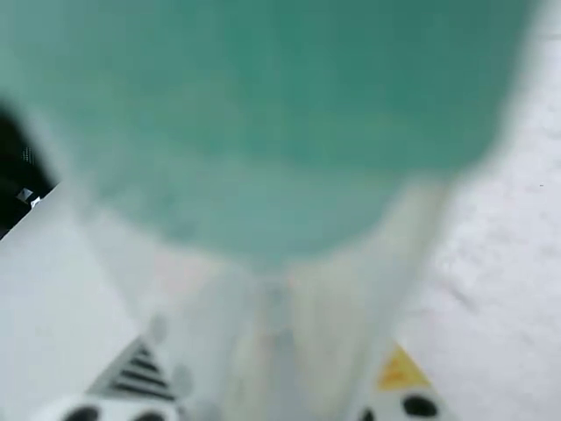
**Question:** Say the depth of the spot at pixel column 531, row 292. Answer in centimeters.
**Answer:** 19.3

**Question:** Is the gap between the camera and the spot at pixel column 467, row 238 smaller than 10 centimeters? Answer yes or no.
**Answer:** No

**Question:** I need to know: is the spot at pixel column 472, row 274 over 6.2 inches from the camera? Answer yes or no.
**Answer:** Yes

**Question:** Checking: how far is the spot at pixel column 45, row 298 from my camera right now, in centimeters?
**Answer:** 38.4

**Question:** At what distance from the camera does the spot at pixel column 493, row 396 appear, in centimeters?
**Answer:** 17.8

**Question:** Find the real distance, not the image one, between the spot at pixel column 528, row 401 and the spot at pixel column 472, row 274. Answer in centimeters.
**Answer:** 6.4

